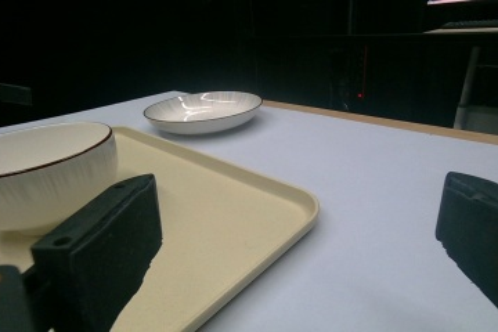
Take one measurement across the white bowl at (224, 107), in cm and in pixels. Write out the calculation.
Real size: about 16.4 cm
Edges: (149, 120), (260, 105)
Apparent size = sqrt((260 - 149)^2 + (120 - 105)^2) = 112 px
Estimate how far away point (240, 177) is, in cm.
28.9
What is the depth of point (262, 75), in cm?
158.8
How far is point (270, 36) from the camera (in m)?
1.526
